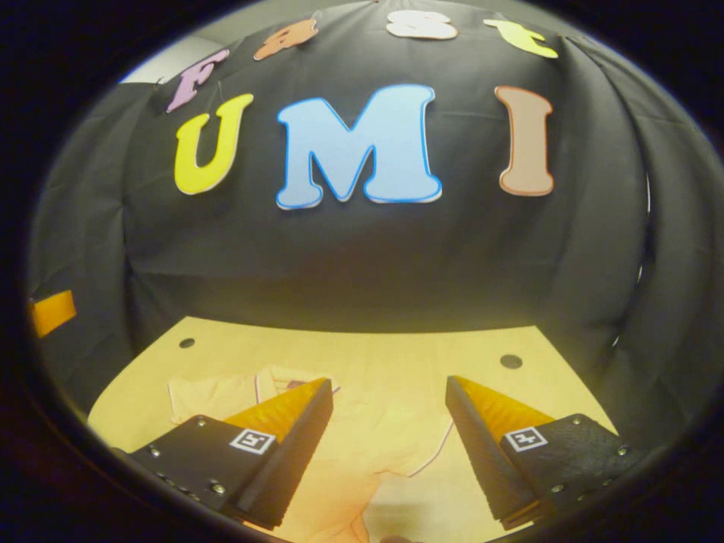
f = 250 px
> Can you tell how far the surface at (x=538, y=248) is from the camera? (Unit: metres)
0.453 metres
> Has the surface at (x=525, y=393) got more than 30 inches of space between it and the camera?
no
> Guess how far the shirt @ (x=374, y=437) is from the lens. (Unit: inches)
11.5 inches
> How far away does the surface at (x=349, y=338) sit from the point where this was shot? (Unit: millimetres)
593 millimetres
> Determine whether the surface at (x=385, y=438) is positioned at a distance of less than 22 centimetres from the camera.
no
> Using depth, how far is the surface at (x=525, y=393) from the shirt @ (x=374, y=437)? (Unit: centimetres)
28.7 centimetres
